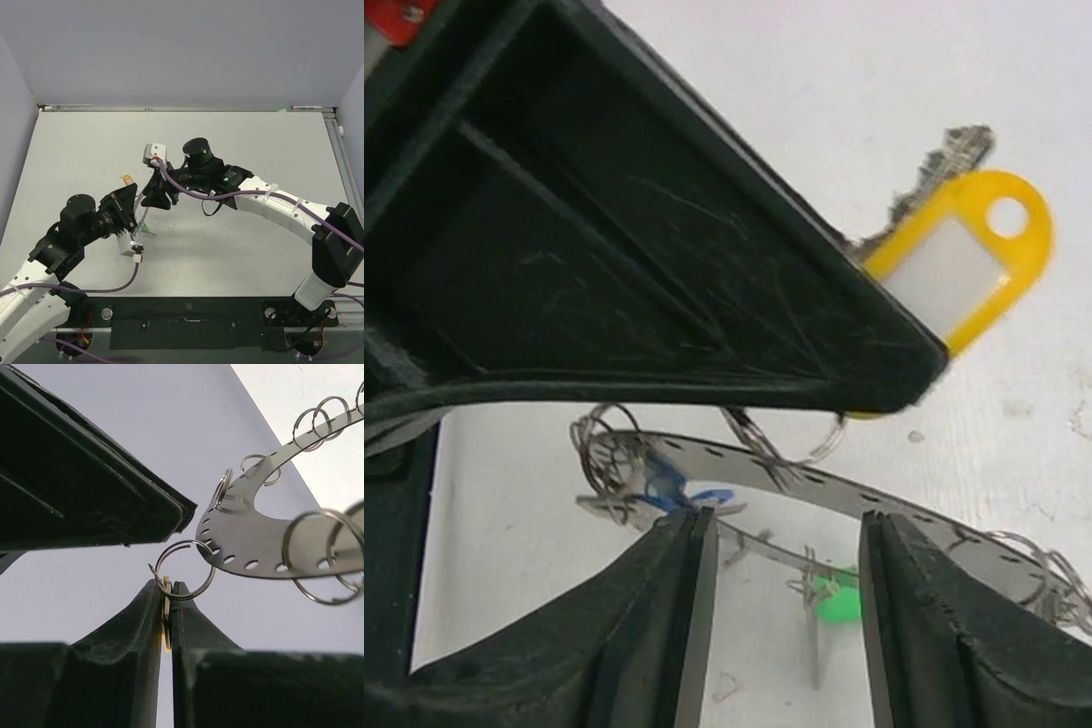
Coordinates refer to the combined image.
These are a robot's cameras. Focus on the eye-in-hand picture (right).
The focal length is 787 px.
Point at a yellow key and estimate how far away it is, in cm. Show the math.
Position in the image: (954, 271)
Opposite edges: (909, 309), (1035, 188)
Span in pixels = √((1035 - 909)² + (309 - 188)²) = 175 px
Actual span ≈ 2.7 cm
Depth = focal length · actual span / span in pixels = 787 · 2.7 / 175 = 12.1 cm
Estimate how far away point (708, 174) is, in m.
0.118
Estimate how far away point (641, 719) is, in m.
0.087
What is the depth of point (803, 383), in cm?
12.5
